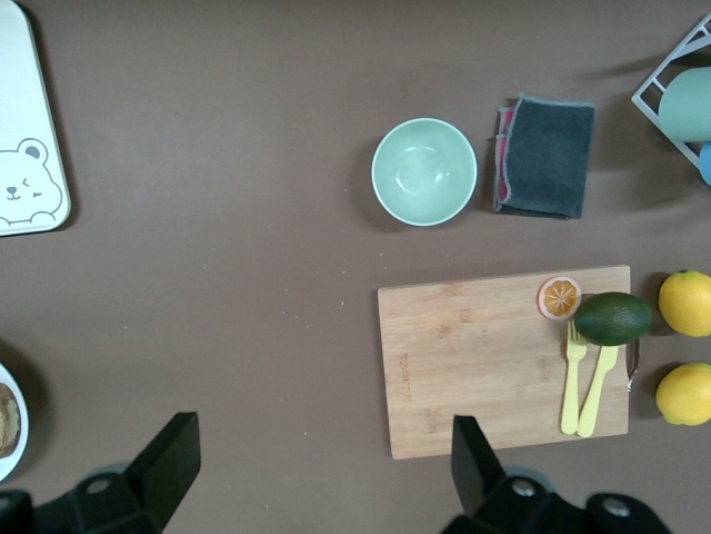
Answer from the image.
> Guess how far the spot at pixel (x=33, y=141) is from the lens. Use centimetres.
51.5cm
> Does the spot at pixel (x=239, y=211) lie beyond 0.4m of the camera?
yes
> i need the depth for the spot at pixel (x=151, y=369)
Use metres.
0.569m
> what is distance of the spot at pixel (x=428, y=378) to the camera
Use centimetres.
56.5cm
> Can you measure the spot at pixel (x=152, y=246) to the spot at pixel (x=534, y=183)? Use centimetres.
48.1cm
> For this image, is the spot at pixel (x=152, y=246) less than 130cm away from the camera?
yes
